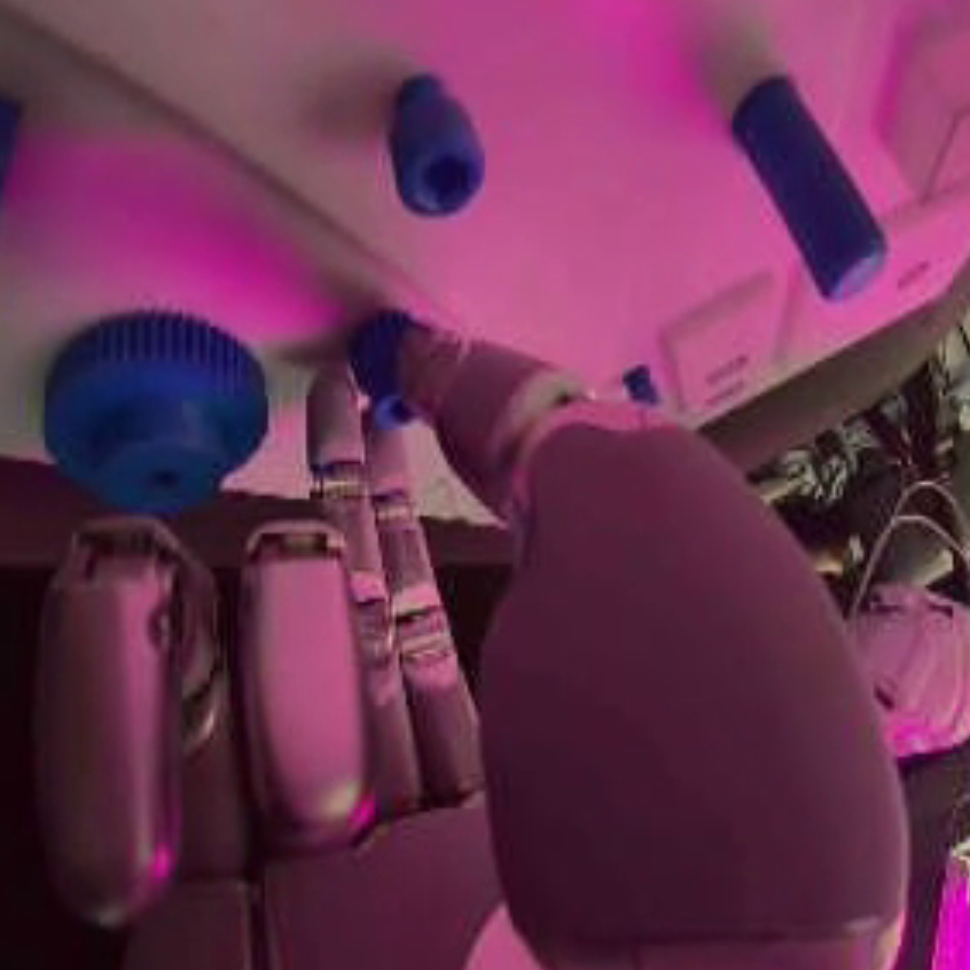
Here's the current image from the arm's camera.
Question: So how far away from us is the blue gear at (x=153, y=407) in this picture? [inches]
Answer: 3.5 inches.

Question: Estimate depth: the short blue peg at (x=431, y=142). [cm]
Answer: 5.4 centimetres.

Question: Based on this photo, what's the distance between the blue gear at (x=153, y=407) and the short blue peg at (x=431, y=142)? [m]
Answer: 0.083 metres.

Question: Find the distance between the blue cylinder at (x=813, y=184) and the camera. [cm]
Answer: 6.7 centimetres.

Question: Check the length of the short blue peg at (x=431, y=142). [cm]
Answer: 1.9 centimetres.

